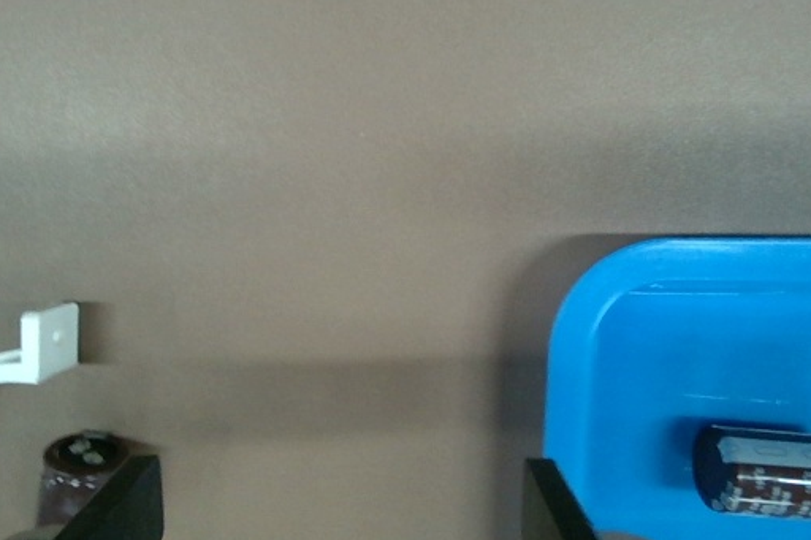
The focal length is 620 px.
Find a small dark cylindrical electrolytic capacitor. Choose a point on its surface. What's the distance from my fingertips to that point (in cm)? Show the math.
Where the fingertips would meet: at (342, 490), depth ~ 16.4 cm
Small dark cylindrical electrolytic capacitor: at (753, 472), depth ~ 20.4 cm
Ahead = object depth - fingertip depth = 20.4 - 16.4 = 4.0 cm
Right of the fingertips ~ 13.5 cm
Down from the fingertips ~ 1.0 cm
Straight-line distance = sqrt(ahead**2 + right**2 + down**2) = sqrt(4.0**2 + 13.5**2 + 1.0**2) = 14.1 cm
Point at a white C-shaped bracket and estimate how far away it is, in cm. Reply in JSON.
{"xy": [49, 331], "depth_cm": 22.0}
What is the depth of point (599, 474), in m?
0.24
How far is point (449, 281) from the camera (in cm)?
22.9
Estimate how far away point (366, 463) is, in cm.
24.3
